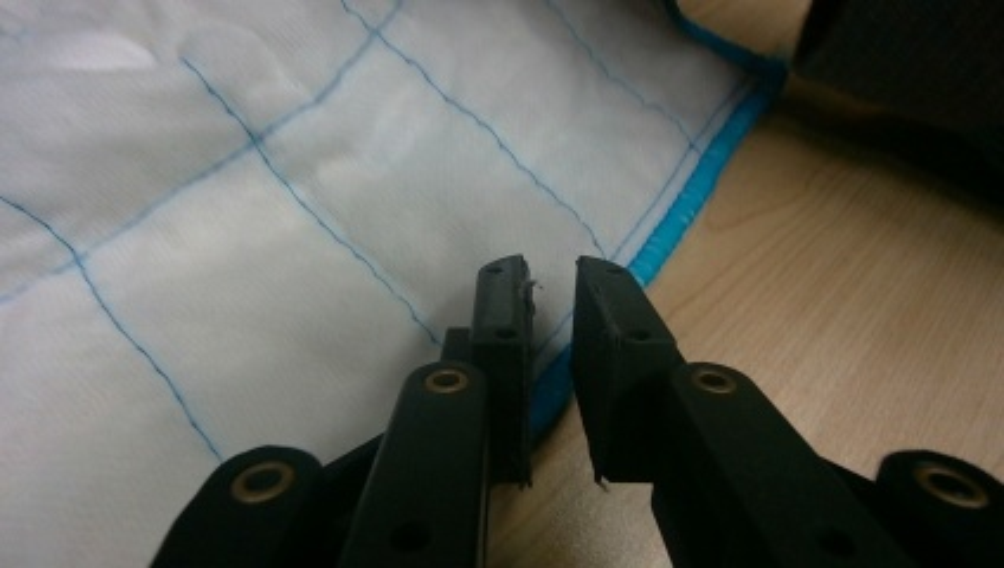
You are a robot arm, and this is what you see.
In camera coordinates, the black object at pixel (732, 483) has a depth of 6.3 centimeters.
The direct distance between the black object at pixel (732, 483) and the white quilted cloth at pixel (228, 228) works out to 13.7 centimeters.
